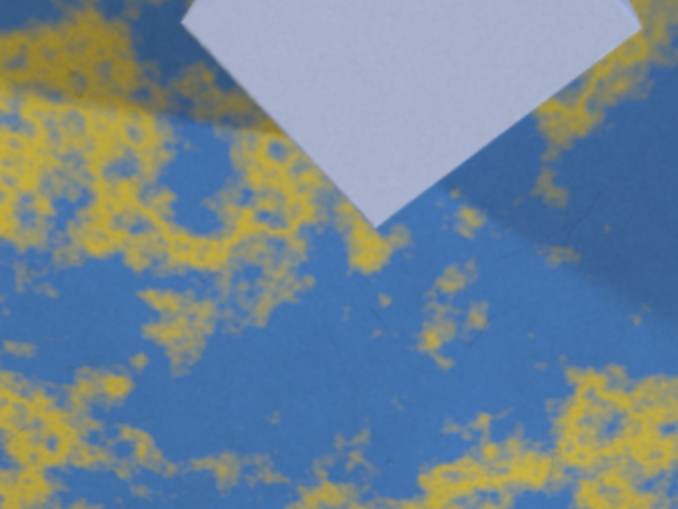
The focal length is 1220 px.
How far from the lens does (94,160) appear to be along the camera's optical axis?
0.27m

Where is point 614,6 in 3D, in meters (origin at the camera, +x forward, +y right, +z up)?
(0.208, 0.047, 0.042)

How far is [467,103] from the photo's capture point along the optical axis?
21.9cm

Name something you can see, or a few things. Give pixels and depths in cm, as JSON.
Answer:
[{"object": "block", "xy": [412, 4], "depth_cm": 21.1}]

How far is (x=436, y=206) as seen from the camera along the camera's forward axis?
270mm

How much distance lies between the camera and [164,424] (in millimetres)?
304

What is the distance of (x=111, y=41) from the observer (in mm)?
258

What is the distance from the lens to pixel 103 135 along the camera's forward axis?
268 mm

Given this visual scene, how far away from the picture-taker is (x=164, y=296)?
0.940 feet

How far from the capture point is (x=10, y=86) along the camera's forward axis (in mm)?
265
